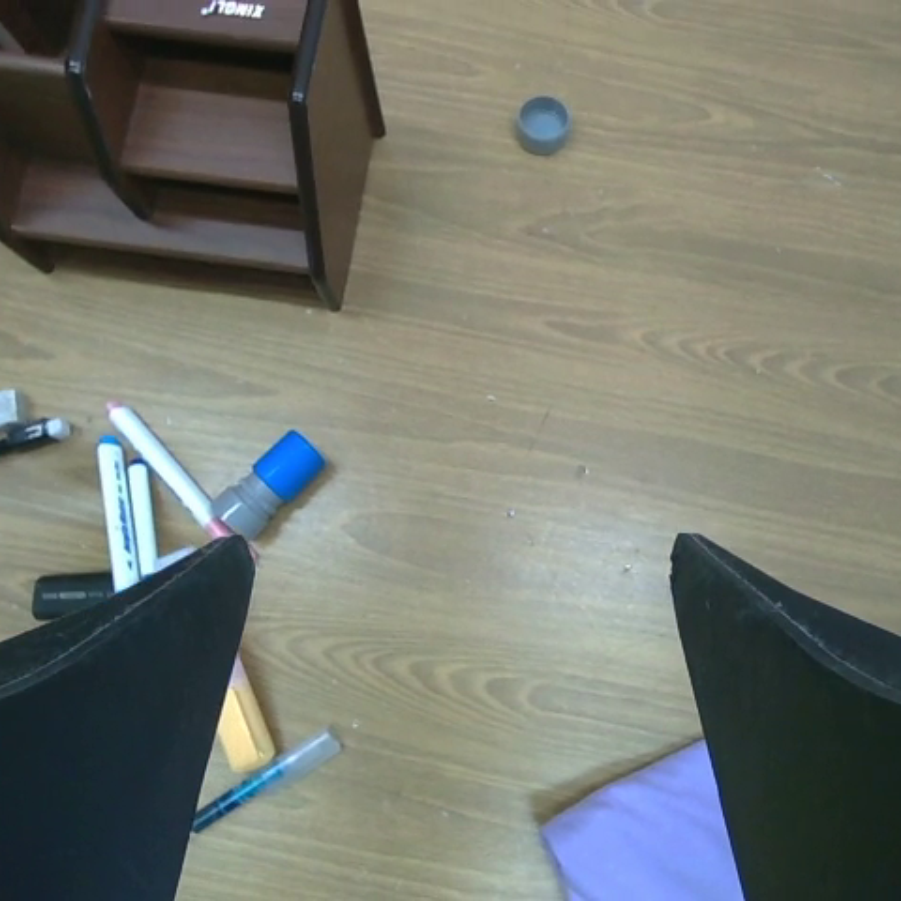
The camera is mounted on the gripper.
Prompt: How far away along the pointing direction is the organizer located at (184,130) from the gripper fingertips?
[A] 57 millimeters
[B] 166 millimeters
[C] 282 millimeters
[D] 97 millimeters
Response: C

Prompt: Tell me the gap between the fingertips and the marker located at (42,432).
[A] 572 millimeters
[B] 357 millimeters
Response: B

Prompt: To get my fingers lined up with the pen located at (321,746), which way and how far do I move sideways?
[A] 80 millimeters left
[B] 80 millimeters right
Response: A

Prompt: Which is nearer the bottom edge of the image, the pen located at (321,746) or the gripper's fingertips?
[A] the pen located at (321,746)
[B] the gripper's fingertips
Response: A

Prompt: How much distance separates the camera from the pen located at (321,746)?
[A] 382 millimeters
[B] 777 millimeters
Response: A

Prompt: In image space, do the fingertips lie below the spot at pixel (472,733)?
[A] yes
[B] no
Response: B

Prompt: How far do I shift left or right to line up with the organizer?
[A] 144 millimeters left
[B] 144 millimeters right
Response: A

